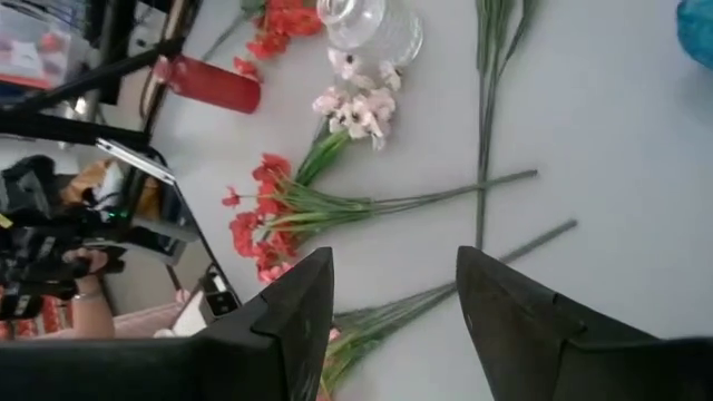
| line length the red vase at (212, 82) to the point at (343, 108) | 21 centimeters |
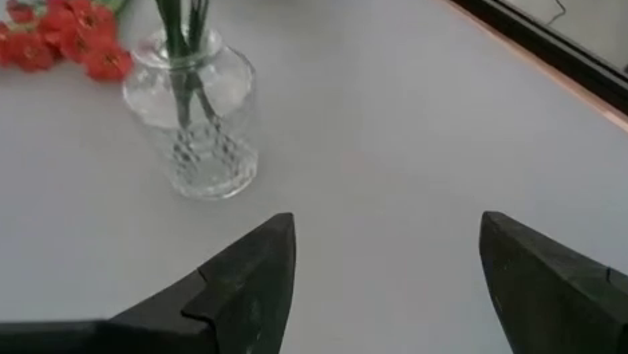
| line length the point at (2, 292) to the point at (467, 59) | 37 centimeters |
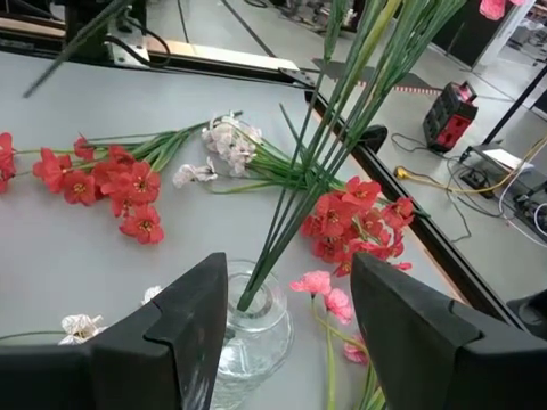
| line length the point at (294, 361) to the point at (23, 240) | 24 centimeters |
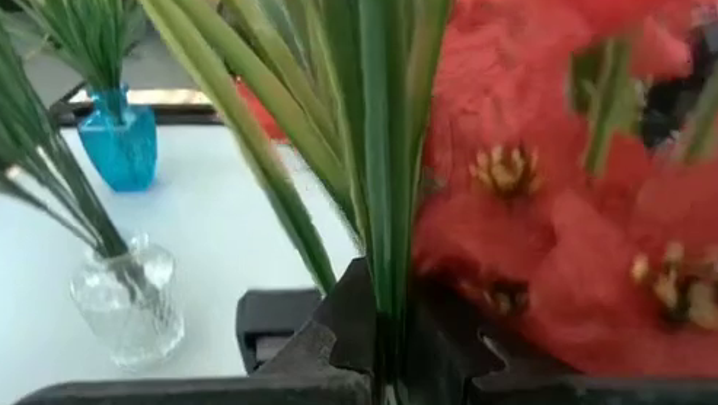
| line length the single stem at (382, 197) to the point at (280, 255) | 42 centimeters |
